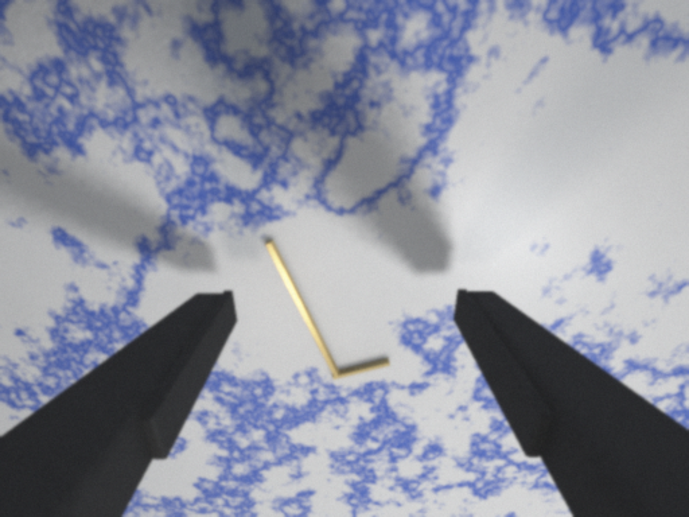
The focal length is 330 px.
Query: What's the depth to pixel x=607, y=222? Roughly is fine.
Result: Maybe 0.10 m.
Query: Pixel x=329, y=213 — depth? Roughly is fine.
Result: About 0.10 m.
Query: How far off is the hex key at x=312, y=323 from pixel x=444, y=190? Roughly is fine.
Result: About 0.06 m, straight-line.
